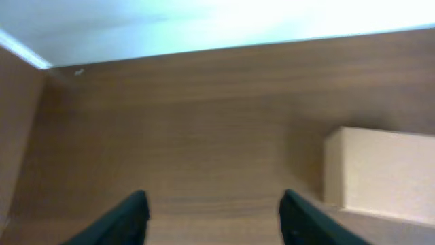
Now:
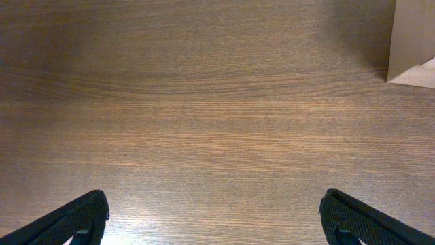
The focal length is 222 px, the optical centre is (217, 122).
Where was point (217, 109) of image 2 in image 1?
[212, 226]
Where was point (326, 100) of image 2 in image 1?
hidden
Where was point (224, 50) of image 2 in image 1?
[215, 180]
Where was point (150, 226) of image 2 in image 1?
out of view
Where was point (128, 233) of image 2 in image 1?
out of view
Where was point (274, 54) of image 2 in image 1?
[249, 182]
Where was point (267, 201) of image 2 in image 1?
out of view
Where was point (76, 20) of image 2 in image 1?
[106, 153]
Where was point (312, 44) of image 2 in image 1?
[275, 175]
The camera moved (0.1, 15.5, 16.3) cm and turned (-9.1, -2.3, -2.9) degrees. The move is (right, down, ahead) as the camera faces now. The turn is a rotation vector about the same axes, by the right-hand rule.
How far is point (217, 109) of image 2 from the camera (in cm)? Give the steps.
Match in image 1: (212, 226)
Lens distortion: small
Corrected for the turn = (212, 226) rotated by (9.1, 2.3, 2.9) degrees = (217, 185)
Disparity in y = 185 - 109 = 76 px
Pixels from centre = 185 - 122 = 63 px
Depth = (focal length × move down - pixels from centre × move ahead) / disparity = (222 × 15.5 - 63 × 16.3) / 76 = (3441 - 1026.9) / 76 = 2414.1 / 76 = 31.8 cm
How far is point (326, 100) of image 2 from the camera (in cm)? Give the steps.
Match in image 1: hidden, so can't triangulate
Depth by eye ≈ 29.6 cm
